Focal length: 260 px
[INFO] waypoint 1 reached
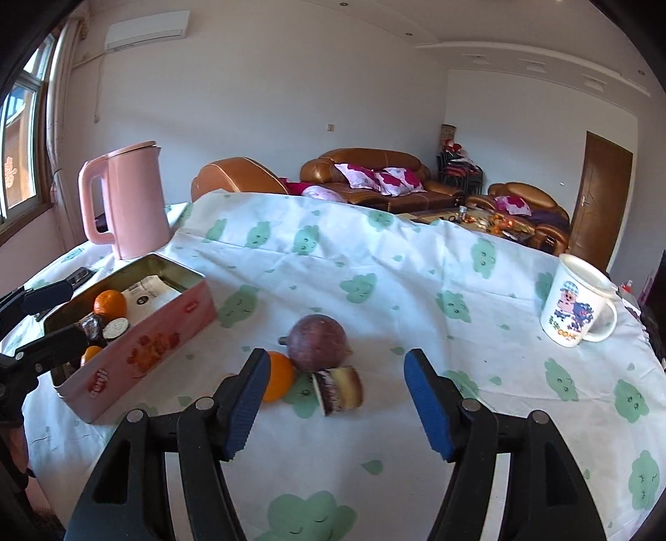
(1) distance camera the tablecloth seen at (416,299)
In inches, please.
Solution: 11.4 in
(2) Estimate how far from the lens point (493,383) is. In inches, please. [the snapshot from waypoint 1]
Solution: 7.5 in
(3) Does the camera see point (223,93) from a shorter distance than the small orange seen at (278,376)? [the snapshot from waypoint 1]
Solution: No
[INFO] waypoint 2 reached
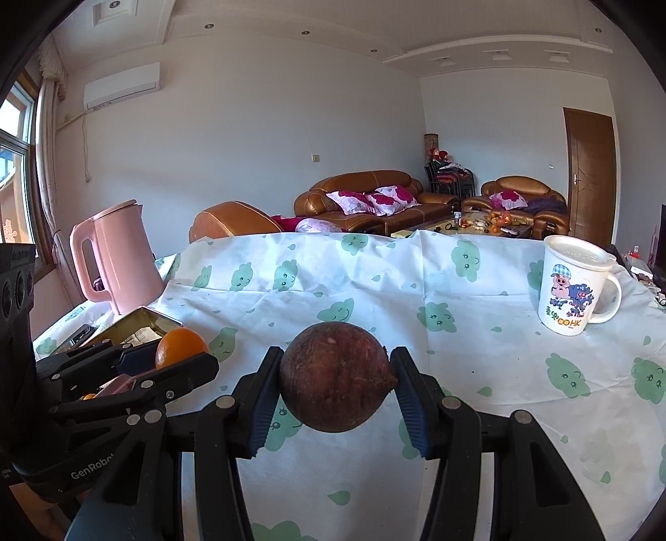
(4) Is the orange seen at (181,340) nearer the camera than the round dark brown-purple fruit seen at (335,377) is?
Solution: No
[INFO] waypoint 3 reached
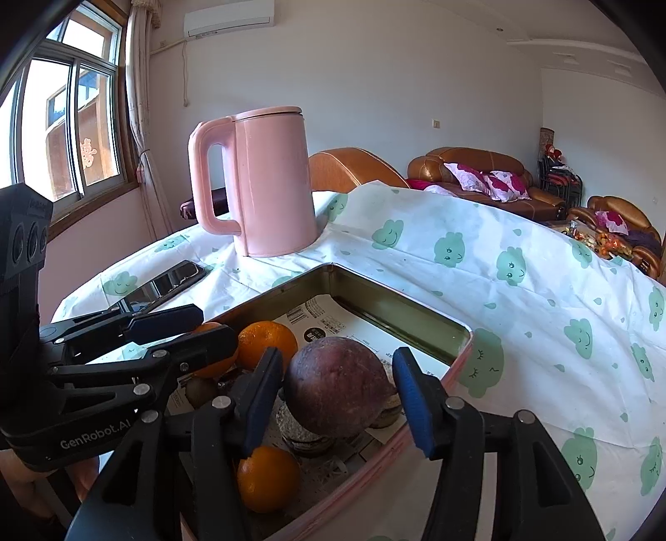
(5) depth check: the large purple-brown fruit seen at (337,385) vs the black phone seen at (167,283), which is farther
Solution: The black phone
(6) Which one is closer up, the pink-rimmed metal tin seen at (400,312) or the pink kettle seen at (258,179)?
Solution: The pink-rimmed metal tin
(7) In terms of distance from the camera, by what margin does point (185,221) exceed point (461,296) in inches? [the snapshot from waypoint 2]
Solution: 69.4 in
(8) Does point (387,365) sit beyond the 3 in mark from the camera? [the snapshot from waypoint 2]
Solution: Yes
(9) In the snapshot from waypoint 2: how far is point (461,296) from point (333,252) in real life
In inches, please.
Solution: 8.0 in
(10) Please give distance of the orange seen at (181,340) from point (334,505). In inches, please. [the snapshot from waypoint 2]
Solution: 5.4 in
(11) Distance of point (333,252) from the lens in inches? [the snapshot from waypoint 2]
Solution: 15.7 in
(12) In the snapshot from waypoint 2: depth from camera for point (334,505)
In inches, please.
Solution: 4.5 in
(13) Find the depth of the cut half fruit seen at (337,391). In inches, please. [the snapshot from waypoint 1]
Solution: 6.3 in
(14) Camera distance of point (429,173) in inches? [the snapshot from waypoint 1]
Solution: 138.4 in
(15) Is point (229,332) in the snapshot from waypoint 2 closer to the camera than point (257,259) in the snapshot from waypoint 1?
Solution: Yes
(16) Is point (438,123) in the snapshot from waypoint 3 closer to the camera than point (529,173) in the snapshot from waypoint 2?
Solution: Yes
